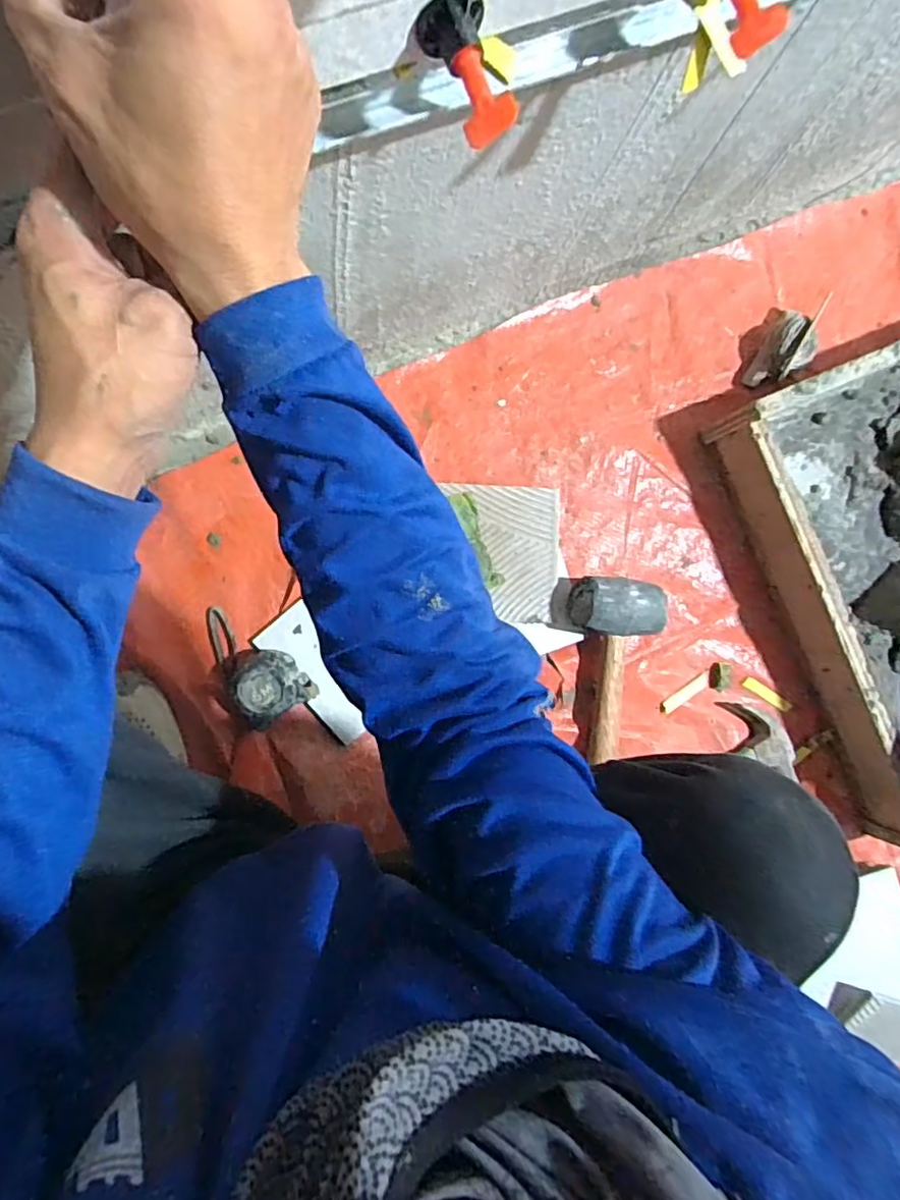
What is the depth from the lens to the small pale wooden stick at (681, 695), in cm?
70.9
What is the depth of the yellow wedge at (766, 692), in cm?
72.6
